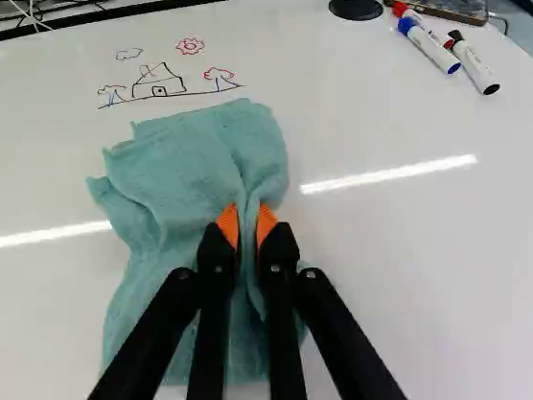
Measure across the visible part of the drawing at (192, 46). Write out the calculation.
Real size ~ 4.4 cm
Edge pixels: (176, 46), (204, 46)
Apparent size = 204 - 176 = 28 px
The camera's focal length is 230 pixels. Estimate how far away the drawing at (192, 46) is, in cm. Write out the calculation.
Depth = focal length * real size / apparent size = 230 * 4.4 / 28 = 36.1 cm
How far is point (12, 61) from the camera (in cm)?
36.3
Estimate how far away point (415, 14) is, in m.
0.342
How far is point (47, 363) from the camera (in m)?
0.156
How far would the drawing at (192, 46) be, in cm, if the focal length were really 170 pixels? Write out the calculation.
Depth = focal length * real size / apparent size = 170 * 4.4 / 28 = 26.7 cm
